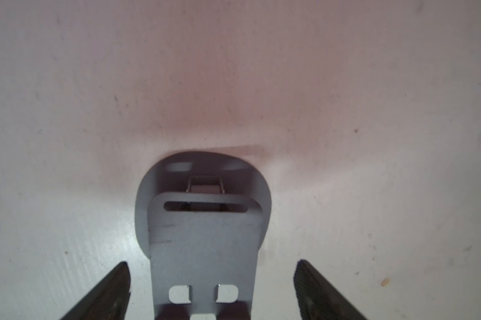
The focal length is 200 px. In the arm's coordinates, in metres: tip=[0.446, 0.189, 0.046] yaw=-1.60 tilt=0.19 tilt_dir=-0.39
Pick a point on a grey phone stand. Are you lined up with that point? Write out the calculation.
Grey phone stand: at (205, 240)
Spot straight below the gripper: (214, 250)
Offset right in the picture: about -0.005 m
Offset up in the picture: about 0.006 m
Picture right, in the arm's axes = (cos(yaw), sin(yaw)) = (cos(-1.60), sin(-1.60)) = (-0.029, -1.000)
Picture up, in the arm's axes = (-sin(yaw), cos(yaw)) = (1.000, -0.029)
Move = offset right * picture right + offset up * picture up = -0.005 * (-0.029, -1.000) + 0.006 * (1.000, -0.029) = (0.006, 0.005) m
Target = tip + move = (0.446, 0.189) + (0.006, 0.005) = (0.452, 0.194) m
Length of the move = sqrt(0.006^2 + 0.005^2) = 0.008 m
Lined up (within 0.02 m)? 0.008 < 0.02, so yes
